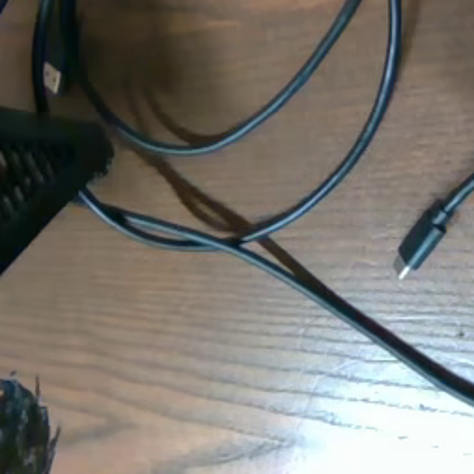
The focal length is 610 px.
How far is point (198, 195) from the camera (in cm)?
26.8
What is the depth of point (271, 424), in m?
0.256
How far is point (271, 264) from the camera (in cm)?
24.5
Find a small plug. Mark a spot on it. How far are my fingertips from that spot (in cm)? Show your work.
Where the fingertips would meet: at (320, 428), depth ≈ 9.5 cm
Small plug: at (428, 230), depth ≈ 22.3 cm
Ahead = object depth - fingertip depth = 22.3 - 9.5 = 12.8 cm
Right of the fingertips ≈ 3.9 cm
Down from the fingertips ≈ -2.6 cm
Total distance = sqrt(ahead^2 + right^2 + down^2) = sqrt(12.8^2 + 3.9^2 + (-2.6)^2) = 13.6 cm
